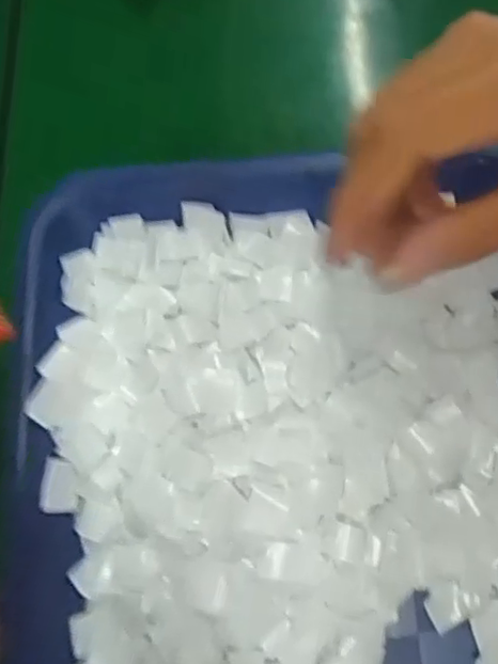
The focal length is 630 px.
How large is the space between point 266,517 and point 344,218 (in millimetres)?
154

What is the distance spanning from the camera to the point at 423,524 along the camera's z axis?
0.942 feet

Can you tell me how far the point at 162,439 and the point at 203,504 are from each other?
0.107ft

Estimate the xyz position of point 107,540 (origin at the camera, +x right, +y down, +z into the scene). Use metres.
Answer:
(-0.057, 0.085, 0.298)

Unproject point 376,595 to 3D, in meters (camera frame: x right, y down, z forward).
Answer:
(0.057, 0.111, 0.285)

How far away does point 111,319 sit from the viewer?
1.008ft

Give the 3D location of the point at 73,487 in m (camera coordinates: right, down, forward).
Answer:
(-0.072, 0.063, 0.297)

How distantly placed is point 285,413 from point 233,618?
0.280 feet

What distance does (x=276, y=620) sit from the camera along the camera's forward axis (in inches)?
11.31

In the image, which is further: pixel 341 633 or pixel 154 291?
pixel 154 291

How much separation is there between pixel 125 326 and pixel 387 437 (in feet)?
0.429

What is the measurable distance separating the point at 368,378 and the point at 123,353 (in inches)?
4.41

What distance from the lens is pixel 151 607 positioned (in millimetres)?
292

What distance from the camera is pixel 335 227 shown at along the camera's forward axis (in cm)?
18.3

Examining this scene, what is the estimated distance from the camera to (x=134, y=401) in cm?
29.7

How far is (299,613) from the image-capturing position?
0.941 ft

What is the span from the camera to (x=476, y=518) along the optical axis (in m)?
0.286

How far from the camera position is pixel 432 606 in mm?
285

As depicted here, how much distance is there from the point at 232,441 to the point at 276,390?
29 mm
